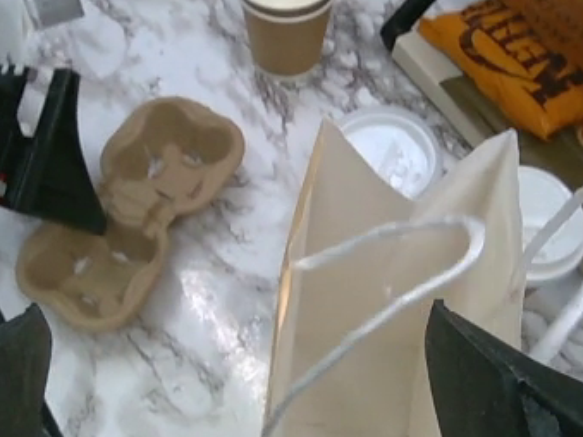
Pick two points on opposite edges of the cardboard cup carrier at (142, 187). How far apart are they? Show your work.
True size ≈ 20.9 cm
Edges: (57, 312), (200, 103)
Apparent size = √((200 − 57)² + (312 − 103)²) = 253 px
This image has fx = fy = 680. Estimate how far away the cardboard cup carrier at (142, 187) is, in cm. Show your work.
Distance = focal length × true size / apparent size = 680 × 20.9 / 253 = 56.2 cm
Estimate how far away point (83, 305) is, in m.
0.519
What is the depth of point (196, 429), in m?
0.490
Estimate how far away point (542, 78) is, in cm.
53.7
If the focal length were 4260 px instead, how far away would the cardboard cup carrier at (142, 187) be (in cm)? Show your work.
Distance = focal length × true size / apparent size = 4260 × 20.9 / 253 = 351.9 cm
